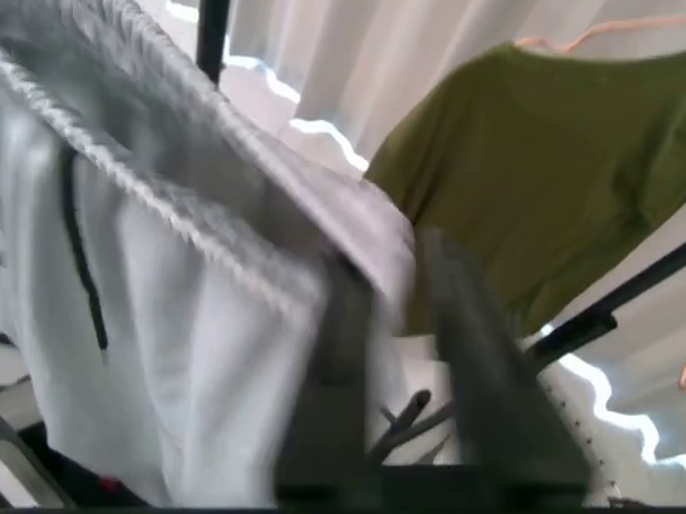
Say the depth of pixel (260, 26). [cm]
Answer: Looks like 169.5 centimeters.
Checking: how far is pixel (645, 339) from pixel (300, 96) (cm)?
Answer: I'd say 135.1 centimeters.
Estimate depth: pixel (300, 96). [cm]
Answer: I'd say 163.2 centimeters.
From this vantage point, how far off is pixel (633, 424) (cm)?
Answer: 143.1 centimeters from the camera.
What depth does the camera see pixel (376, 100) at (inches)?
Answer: It's roughly 60.6 inches from the lens.
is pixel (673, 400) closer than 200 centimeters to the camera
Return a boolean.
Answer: true
